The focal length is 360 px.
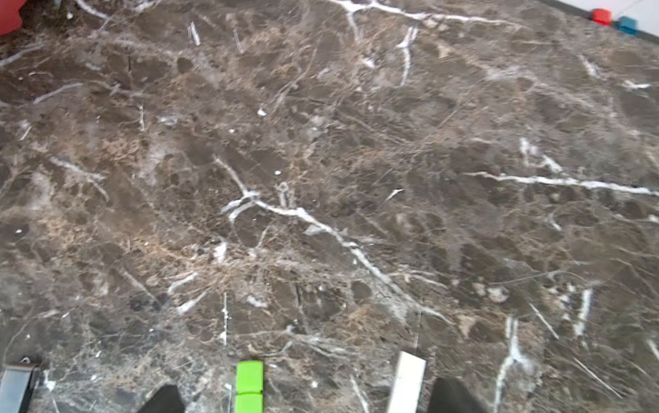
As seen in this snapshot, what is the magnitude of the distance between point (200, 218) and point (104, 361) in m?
0.114

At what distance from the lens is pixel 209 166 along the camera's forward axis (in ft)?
0.981

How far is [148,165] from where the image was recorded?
29.2 centimetres

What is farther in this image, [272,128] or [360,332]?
[272,128]

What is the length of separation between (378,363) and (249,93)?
0.239 meters

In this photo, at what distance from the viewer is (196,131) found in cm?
30.7

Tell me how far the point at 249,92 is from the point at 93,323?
0.704ft

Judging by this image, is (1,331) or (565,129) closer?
(1,331)

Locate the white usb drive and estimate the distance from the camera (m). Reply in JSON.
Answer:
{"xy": [404, 398], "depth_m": 0.261}

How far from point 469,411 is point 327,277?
20.7cm

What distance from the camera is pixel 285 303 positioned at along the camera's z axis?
27.5cm

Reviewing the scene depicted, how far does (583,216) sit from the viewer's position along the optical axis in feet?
1.090

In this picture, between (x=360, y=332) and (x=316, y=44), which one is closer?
(x=360, y=332)

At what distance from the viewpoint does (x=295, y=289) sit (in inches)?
11.00

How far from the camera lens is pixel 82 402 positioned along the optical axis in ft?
0.781

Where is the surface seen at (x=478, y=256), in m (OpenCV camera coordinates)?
(0.123, 0.038, 0.308)

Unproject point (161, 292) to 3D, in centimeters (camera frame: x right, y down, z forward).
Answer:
(-12.7, 6.0, 26.5)

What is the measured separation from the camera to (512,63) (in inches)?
14.79
